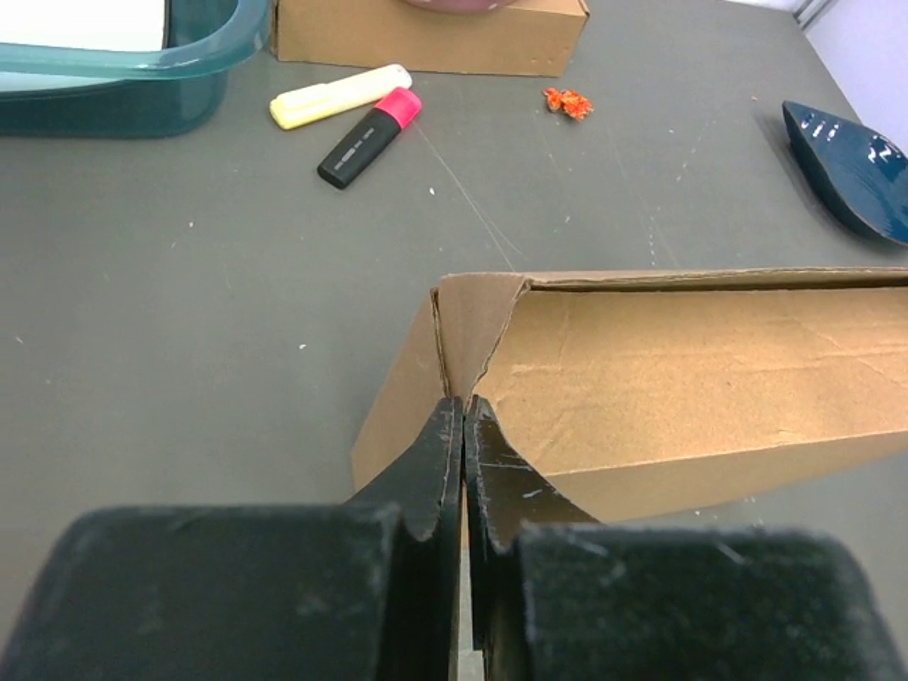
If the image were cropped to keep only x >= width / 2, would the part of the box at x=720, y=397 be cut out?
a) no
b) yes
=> a
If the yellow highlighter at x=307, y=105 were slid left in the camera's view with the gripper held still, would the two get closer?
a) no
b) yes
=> a
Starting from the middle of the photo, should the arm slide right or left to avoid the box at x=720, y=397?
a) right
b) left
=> b
